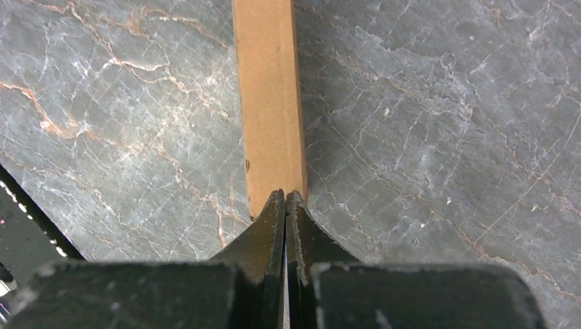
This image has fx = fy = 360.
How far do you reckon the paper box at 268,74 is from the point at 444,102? Around 13.8 centimeters, point to point.
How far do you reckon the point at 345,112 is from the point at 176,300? Around 21.9 centimeters, point to point.
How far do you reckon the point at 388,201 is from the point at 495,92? Around 10.1 centimeters, point to point.
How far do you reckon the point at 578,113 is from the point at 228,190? Around 23.9 centimeters, point to point.
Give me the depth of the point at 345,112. The depth is 24.0 centimeters.
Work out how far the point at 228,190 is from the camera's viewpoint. Around 24.6 centimeters.
